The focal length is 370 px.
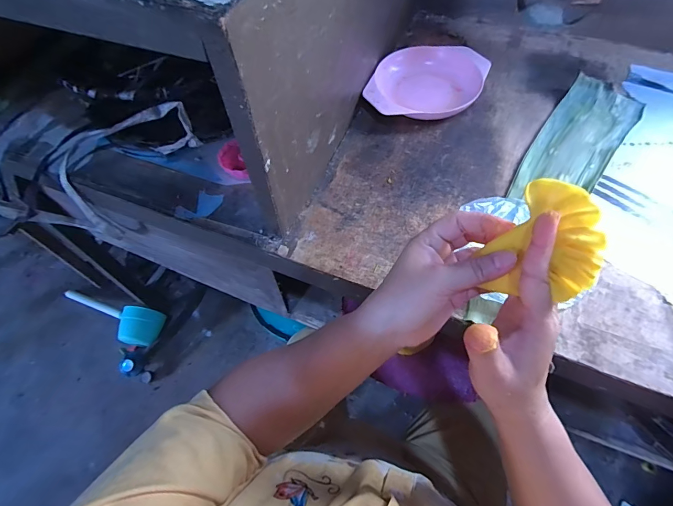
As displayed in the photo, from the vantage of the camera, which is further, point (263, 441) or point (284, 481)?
point (263, 441)

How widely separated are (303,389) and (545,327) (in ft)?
0.629

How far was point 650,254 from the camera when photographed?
39.4 centimetres

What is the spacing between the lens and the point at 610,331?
0.350 m

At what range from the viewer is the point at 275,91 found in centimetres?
30.0

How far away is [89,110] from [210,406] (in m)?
0.484

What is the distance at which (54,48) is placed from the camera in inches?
22.34

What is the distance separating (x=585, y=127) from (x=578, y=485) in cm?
43.1

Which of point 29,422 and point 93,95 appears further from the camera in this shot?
point 29,422

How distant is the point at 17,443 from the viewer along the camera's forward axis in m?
0.979

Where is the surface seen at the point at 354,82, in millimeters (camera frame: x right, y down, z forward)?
(23, -221, 479)

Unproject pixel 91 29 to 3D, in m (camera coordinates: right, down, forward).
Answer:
(-0.173, -0.158, 0.262)

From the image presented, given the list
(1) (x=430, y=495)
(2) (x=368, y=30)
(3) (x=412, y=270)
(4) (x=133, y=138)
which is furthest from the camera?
(4) (x=133, y=138)

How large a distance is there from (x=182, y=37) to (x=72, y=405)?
1152 millimetres

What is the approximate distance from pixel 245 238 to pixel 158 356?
2.832ft

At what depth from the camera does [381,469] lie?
1.126ft

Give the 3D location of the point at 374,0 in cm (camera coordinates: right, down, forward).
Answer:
(4.6, -30.5, 44.6)

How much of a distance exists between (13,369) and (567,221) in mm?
1464

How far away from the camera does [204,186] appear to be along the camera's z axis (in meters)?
0.475

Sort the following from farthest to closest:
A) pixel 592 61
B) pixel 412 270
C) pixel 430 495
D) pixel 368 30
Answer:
1. pixel 592 61
2. pixel 368 30
3. pixel 430 495
4. pixel 412 270

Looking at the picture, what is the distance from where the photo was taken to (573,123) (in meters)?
0.493

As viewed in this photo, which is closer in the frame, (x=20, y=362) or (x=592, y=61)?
(x=592, y=61)

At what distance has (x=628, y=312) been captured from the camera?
359mm
